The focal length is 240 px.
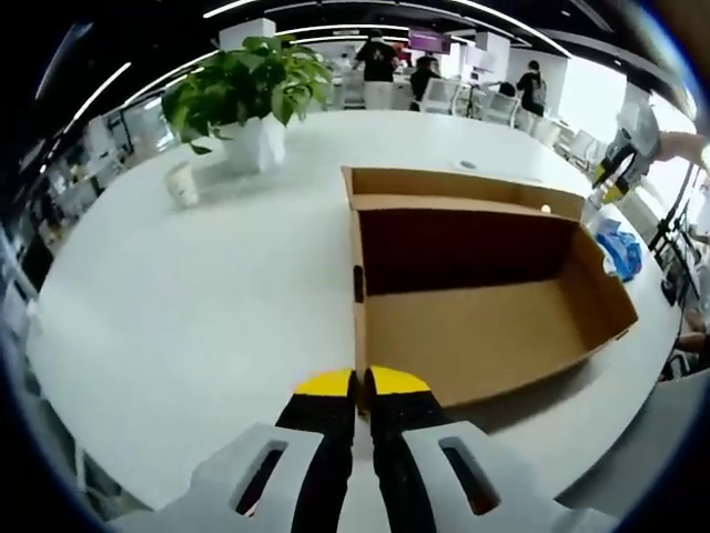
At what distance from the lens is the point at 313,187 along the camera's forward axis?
0.392 m

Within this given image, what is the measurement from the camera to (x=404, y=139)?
0.568 meters

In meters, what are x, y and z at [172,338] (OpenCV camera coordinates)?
(-0.225, 0.086, 0.200)

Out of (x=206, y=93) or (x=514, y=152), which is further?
(x=514, y=152)

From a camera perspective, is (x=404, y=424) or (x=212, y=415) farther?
(x=212, y=415)

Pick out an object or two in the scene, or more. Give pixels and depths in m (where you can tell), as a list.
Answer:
- small white cup [183,183]: 0.343 m
- open brown cardboard shoe box [477,333]: 0.200 m
- pack [621,253]
- white round table [200,310]: 0.227 m
- potted plant [250,89]: 0.287 m

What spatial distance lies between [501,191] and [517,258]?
16.6 centimetres

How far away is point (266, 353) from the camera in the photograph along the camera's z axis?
20.1 cm

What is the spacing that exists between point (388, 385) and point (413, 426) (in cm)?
2.8

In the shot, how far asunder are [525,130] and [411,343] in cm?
373.0

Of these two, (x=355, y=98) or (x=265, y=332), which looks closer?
(x=265, y=332)

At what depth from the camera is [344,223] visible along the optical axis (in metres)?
0.323

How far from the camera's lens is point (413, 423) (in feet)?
0.211

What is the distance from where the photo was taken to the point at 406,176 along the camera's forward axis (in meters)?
0.320

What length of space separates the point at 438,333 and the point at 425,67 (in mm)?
3029

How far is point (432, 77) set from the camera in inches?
75.71

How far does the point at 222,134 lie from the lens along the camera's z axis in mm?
340

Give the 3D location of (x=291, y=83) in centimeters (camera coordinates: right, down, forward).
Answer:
(-14.5, -36.8, 35.6)
